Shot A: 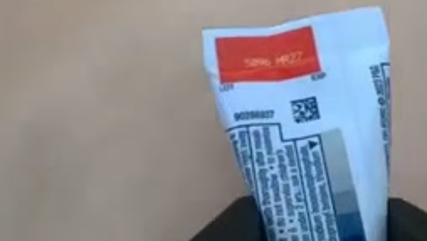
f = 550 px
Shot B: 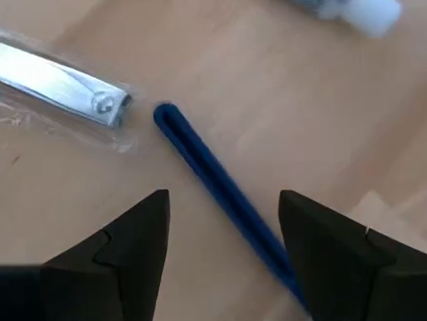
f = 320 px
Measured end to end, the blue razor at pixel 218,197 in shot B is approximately 0.082 m.
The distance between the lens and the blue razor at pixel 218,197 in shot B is 0.123 m.
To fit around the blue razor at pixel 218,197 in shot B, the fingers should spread 0.010 m.
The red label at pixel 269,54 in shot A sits 0.099 m from the camera.
